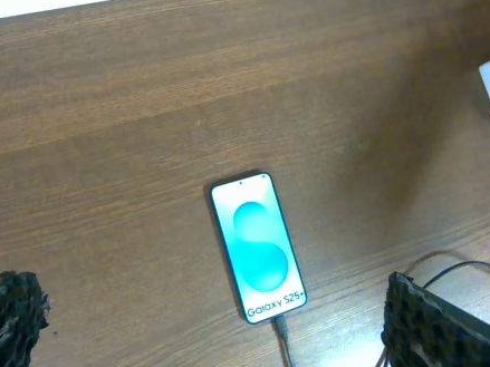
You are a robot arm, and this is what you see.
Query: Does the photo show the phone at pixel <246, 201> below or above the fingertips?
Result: above
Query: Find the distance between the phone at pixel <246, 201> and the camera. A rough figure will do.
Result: 42 centimetres
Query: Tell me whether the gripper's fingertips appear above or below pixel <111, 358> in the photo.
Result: above
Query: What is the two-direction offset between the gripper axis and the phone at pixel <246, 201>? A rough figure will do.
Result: 3 centimetres right; 14 centimetres down
